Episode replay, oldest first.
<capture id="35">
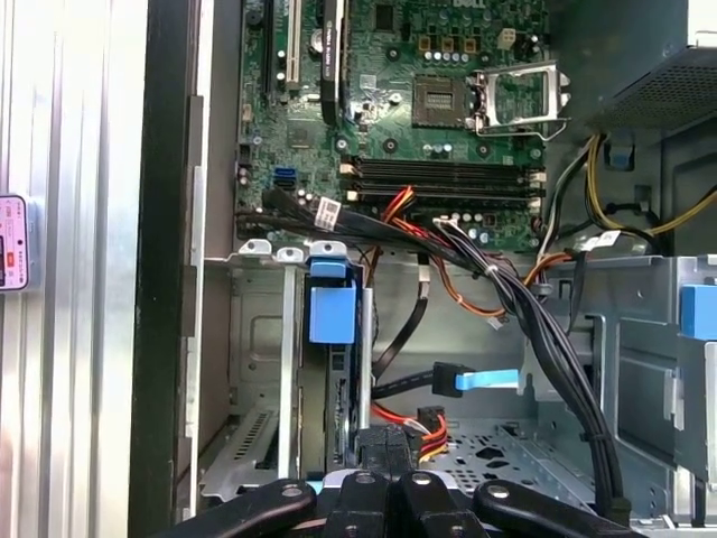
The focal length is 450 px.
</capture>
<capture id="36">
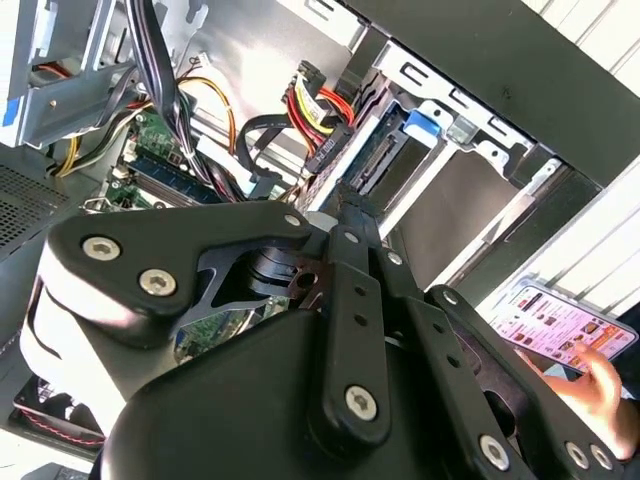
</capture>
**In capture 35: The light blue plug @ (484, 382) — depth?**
19.3 cm.

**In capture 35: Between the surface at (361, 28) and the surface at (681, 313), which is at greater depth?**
The surface at (361, 28).

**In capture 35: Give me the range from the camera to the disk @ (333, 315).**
21.0 cm.

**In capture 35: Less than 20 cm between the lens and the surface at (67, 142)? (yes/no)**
No.

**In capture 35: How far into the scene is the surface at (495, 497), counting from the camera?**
10.4 cm.

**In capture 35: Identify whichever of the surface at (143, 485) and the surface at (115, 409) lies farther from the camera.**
The surface at (115, 409).

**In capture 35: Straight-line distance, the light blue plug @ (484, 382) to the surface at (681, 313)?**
10.4 cm.

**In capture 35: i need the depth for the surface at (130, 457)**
18.8 cm.

